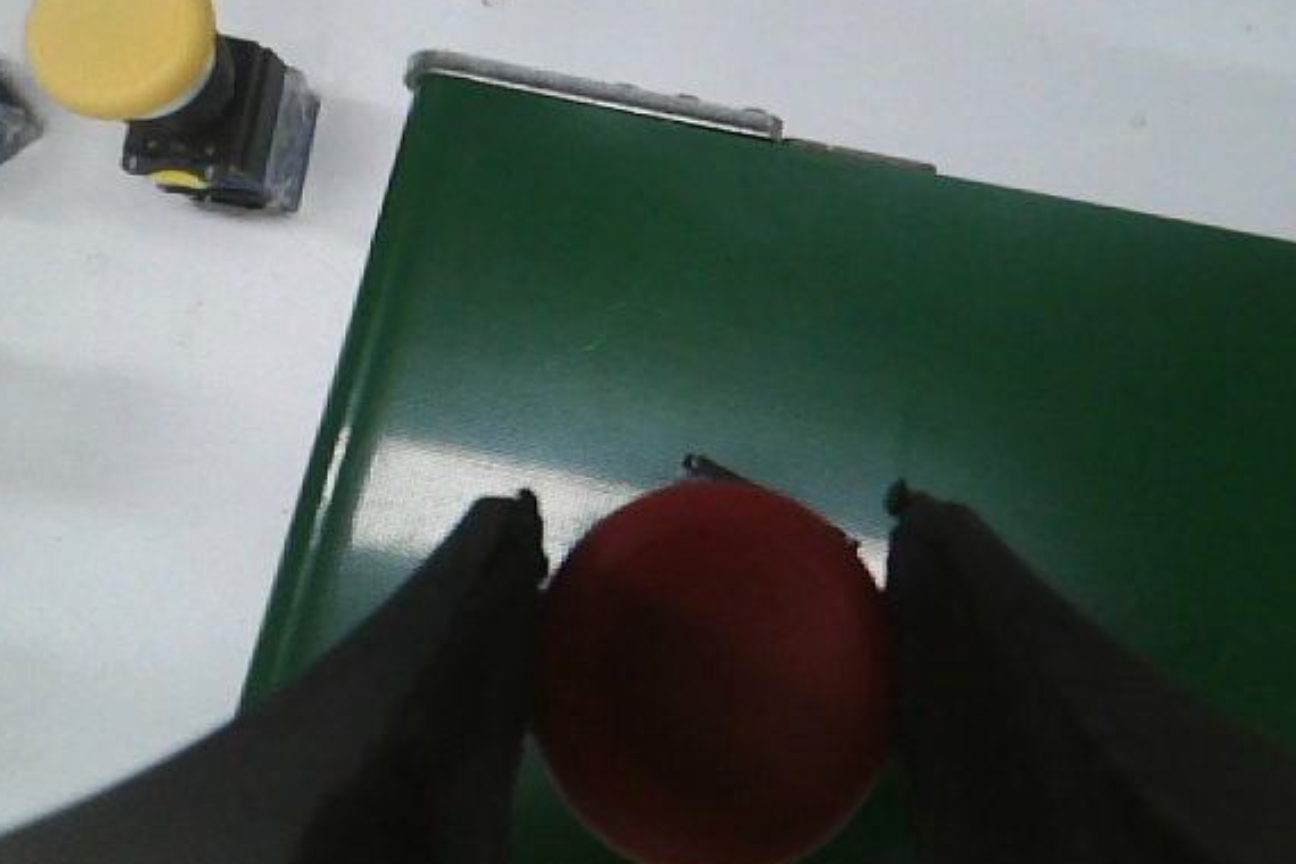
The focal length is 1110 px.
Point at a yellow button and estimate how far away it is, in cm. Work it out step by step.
Location: (121, 19)
Edges: (26, 32), (214, 32)
Span in the image = 214 − 26 = 188 px
Real span ≈ 3.7 cm
Distance = focal length × real span / span in the image = 1110 × 3.7 / 188 = 21.8 cm
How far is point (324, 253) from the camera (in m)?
0.293
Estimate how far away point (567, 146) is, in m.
0.229
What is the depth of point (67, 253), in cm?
29.3
